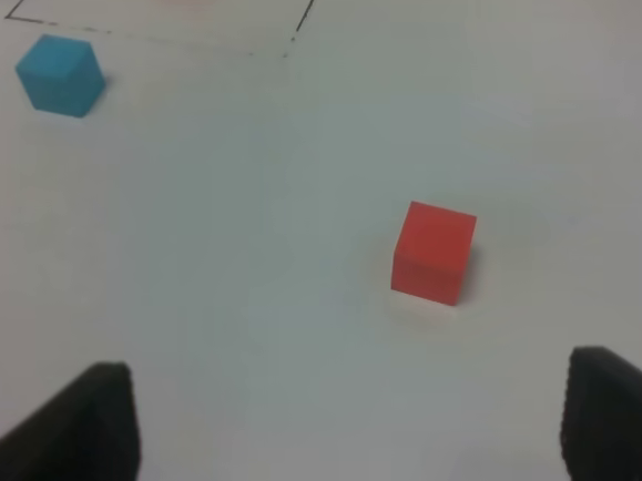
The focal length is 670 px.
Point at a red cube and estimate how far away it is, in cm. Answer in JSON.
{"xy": [435, 252], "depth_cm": 37.3}
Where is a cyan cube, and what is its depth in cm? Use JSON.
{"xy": [62, 74], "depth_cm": 46.5}
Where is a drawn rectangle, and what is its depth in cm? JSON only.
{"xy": [308, 0], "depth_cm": 58.3}
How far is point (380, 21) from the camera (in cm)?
56.2
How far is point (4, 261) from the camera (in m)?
0.414
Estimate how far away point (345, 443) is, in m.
0.340
